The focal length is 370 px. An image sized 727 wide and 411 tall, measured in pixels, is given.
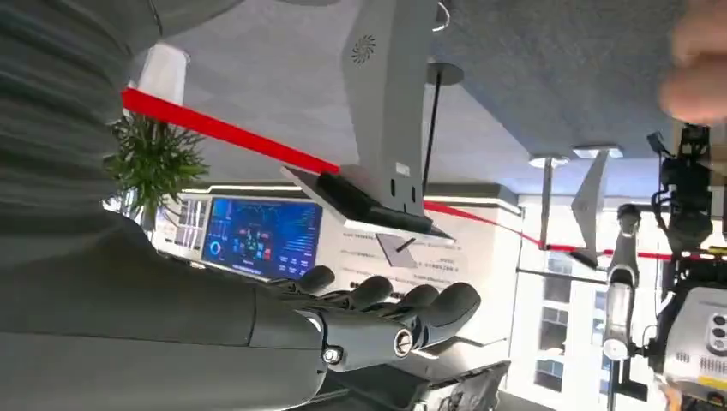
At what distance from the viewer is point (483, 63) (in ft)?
6.806

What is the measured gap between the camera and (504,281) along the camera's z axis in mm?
5415

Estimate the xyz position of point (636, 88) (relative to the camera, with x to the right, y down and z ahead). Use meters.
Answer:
(1.541, -0.675, 2.077)

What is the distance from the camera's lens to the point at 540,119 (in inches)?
107.61

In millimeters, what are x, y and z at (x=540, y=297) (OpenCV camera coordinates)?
(2661, 1358, 5570)

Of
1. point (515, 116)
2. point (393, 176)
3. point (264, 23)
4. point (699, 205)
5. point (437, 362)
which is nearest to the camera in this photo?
point (393, 176)

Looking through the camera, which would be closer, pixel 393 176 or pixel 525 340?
pixel 393 176

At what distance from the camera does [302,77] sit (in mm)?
2606

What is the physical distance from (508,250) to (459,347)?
5.182ft

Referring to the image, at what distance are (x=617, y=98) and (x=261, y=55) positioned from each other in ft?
7.247

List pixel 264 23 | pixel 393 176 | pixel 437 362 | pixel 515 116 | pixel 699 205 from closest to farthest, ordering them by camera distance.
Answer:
pixel 393 176
pixel 699 205
pixel 264 23
pixel 515 116
pixel 437 362

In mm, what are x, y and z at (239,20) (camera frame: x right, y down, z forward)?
(-672, -1011, 1989)

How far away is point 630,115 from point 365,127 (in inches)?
89.12

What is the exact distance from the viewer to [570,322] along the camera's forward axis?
528.8 centimetres

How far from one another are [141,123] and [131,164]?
26.6 centimetres

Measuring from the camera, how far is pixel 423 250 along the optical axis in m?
5.686

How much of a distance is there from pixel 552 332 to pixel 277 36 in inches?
213.43

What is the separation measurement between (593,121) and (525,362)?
4195 millimetres

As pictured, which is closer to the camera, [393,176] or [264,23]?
[393,176]

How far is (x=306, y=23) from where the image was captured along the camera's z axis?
1.926 m

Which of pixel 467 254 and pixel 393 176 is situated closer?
pixel 393 176

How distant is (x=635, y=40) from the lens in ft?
5.483

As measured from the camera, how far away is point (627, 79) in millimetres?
2001
